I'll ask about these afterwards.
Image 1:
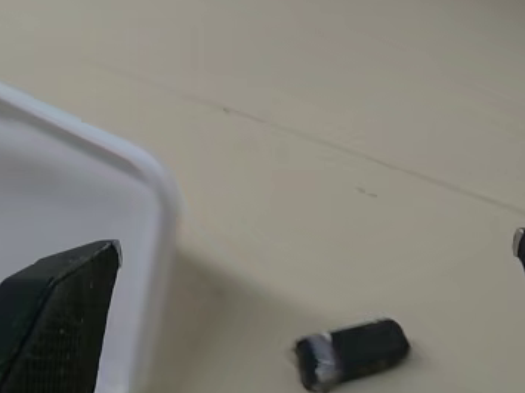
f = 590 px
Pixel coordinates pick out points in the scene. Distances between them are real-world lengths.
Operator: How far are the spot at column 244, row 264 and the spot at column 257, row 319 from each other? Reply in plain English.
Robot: approx 0.028 m
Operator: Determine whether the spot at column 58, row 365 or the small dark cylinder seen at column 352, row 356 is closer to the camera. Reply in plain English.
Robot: The spot at column 58, row 365 is the nearer one.
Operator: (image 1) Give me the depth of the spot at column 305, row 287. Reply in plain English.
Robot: The spot at column 305, row 287 sits about 0.246 m away.
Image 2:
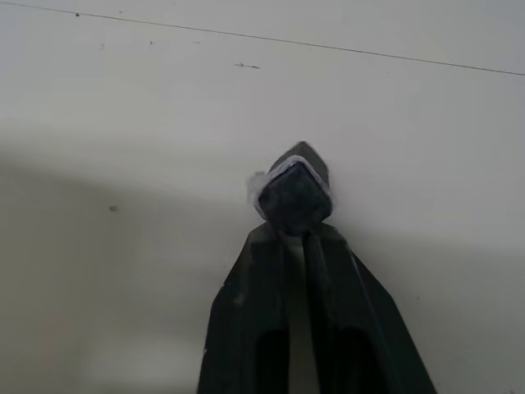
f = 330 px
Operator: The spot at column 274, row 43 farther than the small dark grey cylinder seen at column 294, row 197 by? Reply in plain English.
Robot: Just about 0.054 m.
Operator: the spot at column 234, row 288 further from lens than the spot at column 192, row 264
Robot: no
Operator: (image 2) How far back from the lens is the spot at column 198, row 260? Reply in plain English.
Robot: Estimated at 0.093 m.
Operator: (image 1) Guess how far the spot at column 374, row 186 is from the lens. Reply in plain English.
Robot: About 0.287 m from the camera.
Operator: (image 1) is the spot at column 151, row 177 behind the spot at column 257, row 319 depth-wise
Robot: no
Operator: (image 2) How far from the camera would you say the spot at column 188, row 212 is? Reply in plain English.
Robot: It's about 0.100 m away.
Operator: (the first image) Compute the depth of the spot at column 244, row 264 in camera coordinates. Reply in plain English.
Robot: 0.256 m from the camera.
